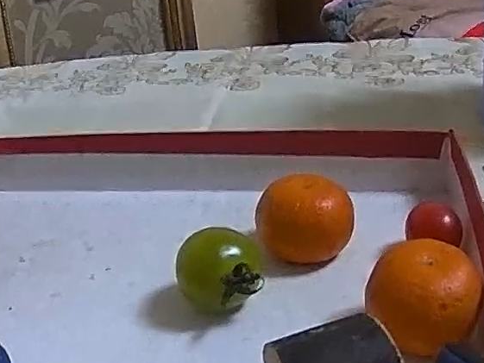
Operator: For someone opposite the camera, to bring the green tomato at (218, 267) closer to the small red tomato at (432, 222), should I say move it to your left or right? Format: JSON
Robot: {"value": "left"}
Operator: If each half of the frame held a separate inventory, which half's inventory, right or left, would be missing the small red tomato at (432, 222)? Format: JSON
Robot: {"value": "left"}
